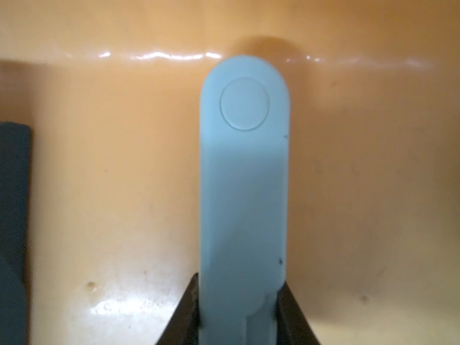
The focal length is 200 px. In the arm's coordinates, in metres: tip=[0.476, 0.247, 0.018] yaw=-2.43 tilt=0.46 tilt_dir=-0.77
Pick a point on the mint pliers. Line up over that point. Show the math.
Mint pliers: at (244, 177)
Spot straight below the gripper: (239, 283)
Error right in the image ~ 0.003 m
Error up in the image ~ 0.048 m
Image right, in the arm's axes = (cos(yaw), sin(yaw)) = (cos(-2.43), sin(-2.43)) = (-0.757, -0.653)
Image up, in the arm's axes = (-sin(yaw), cos(yaw)) = (0.653, -0.757)
Move = error right * image right + error up * image up = 0.003 * (-0.757, -0.653) + 0.048 * (0.653, -0.757) = (0.029, -0.038) m
Target = tip + move = (0.476, 0.247) + (0.029, -0.038) = (0.505, 0.209) m
Length of the move = sqrt(0.029**2 + (-0.038)**2) = 0.048 m
Lined up already (within 0.02 m)? 0.048 >= 0.02, so no
